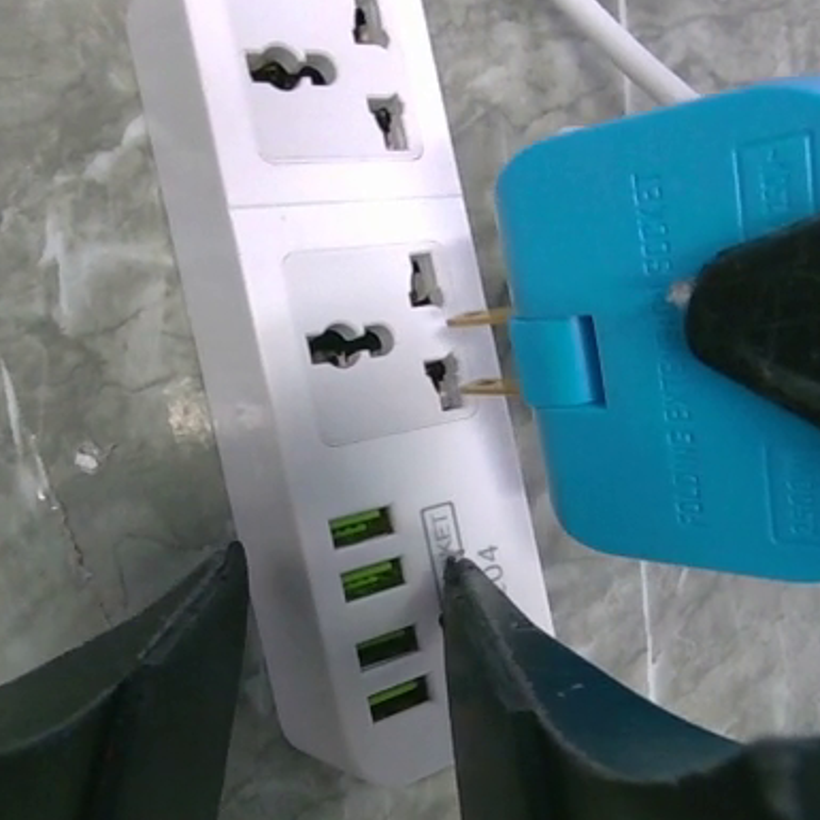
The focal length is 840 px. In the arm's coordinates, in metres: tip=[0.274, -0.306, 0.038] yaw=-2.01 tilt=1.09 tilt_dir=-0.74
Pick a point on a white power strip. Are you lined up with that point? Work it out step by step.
White power strip: at (286, 69)
Spot straight below the gripper: (343, 573)
Gap right in the picture ≈ -0.016 m
Gap up in the picture ≈ 0.089 m
Picture right, in the arm's axes = (cos(yaw), sin(yaw)) = (cos(-2.01), sin(-2.01)) = (-0.425, -0.905)
Picture up, in the arm's axes = (-sin(yaw), cos(yaw)) = (0.905, -0.425)
Move = gap right × picture right + gap up × picture up = -0.016 × (-0.425, -0.905) + 0.089 × (0.905, -0.425) = (0.087, -0.023) m
Goal = tip + move = (0.274, -0.306) + (0.087, -0.023) = (0.361, -0.329) m
Length of the move = √(0.087² + (-0.023)²) = 0.090 m
Lined up (within 0.02 m)? 0.090 ≥ 0.02, so no
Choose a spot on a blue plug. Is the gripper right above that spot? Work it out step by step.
Blue plug: at (674, 467)
Spot straight below the gripper: (343, 573)
Gap right in the picture ≈ 0.030 m
Gap up in the picture ≈ 0.015 m
Picture right, in the arm's axes = (cos(yaw), sin(yaw)) = (cos(-2.01), sin(-2.01)) = (-0.425, -0.905)
Picture up, in the arm's axes = (-sin(yaw), cos(yaw)) = (0.905, -0.425)
Move = gap right × picture right + gap up × picture up = 0.030 × (-0.425, -0.905) + 0.015 × (0.905, -0.425) = (0.001, -0.034) m
Goal = tip + move = (0.274, -0.306) + (0.001, -0.034) = (0.275, -0.340) m
Length of the move = √(0.001² + (-0.034)²) = 0.034 m
Lined up (within 0.02 m)? 0.034 ≥ 0.02, so no
